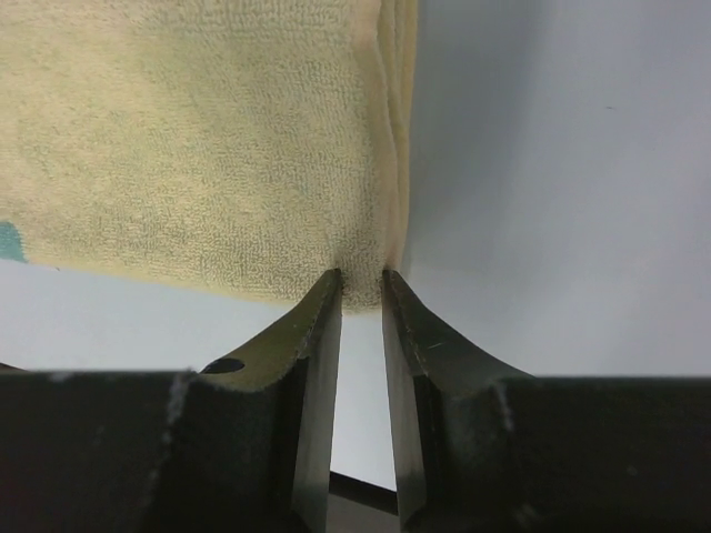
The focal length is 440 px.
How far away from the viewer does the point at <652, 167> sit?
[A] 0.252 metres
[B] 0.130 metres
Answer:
B
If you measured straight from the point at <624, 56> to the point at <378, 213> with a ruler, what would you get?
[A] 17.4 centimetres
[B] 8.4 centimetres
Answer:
B
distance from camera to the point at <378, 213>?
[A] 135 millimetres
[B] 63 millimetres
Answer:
A
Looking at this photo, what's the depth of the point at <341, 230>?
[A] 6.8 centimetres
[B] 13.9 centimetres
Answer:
B
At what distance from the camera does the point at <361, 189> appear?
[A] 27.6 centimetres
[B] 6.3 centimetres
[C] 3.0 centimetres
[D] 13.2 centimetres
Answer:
D
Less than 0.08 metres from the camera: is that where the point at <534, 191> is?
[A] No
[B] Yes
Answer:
A
